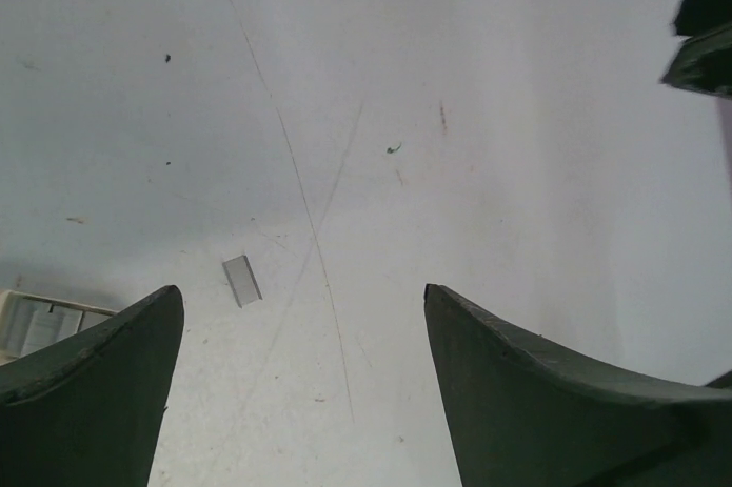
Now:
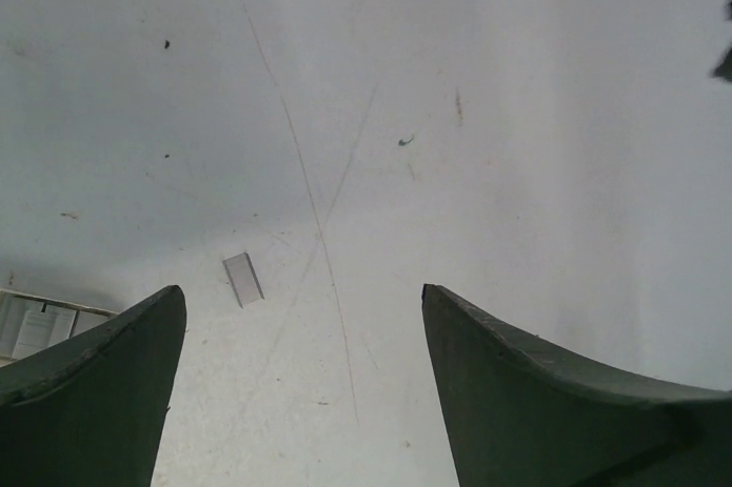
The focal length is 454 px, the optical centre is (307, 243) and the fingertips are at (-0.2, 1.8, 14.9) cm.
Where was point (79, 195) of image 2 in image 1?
[84, 200]
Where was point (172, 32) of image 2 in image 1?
[172, 46]
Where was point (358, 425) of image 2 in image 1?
[353, 421]
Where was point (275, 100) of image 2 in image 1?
[270, 110]
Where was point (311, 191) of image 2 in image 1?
[305, 197]
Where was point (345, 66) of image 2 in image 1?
[336, 79]
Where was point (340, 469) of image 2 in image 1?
[337, 465]
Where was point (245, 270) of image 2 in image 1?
[244, 272]
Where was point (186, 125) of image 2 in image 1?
[187, 134]
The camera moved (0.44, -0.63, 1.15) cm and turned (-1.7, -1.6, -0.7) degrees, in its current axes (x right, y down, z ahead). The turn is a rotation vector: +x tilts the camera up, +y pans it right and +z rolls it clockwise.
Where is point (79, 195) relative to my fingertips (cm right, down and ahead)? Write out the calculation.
Match in image 1: (84, 200)
Lens distortion: small
Corrected for the turn = (84, 200) rotated by (1.7, 1.6, 0.7) degrees = (99, 184)
Disparity in x = 99 - 79 = 20 px
Pixels from centre = 99 - 307 = -208 px
Depth = (focal length * move right - pixels from centre * move ahead) / disparity = (454 * 0.44 - (-208) * 1.15) / 20 = (199.76 - (-239.2)) / 20 = 438.96 / 20 = 21.9 cm
Right of the camera = (x - centre x) * depth / focal length = (79 - 307) * 21.9 / 454 = -11.0 cm
Down from the camera = (y - centre y) * depth / focal length = (195 - 243) * 21.9 / 454 = -2.3 cm
From the fingertips = (right, down, depth) - fingertips = (-11.0, -2.3, 21.9) - (-0.2, 1.8, 14.9) = (-10.8, -4.1, 7.0) cm
Between the fingers? no
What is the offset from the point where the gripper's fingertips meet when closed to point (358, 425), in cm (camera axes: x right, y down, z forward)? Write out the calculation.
Match in image 1: (353, 421)
Lens distortion: small
Corrected for the turn = (353, 421) rotated by (1.7, 1.6, 0.7) degrees = (363, 407)
Disparity in y = 407 - 425 = -18 px
Pixels from centre = 407 - 243 = 164 px
Depth = (focal length * move down - pixels from centre * move ahead) / disparity = (454 * (-0.63) - 164 * 1.15) / (-18) = (-286.02 - 188.6) / (-18) = -474.62 / (-18) = 26.4 cm
Right of the camera = (x - centre x) * depth / focal length = (358 - 307) * 26.4 / 454 = 3.0 cm
Down from the camera = (y - centre y) * depth / focal length = (425 - 243) * 26.4 / 454 = 10.6 cm
From the fingertips = (right, down, depth) - fingertips = (3.0, 10.6, 26.4) - (-0.2, 1.8, 14.9) = (3.2, 8.8, 11.5) cm
Between the fingers? no
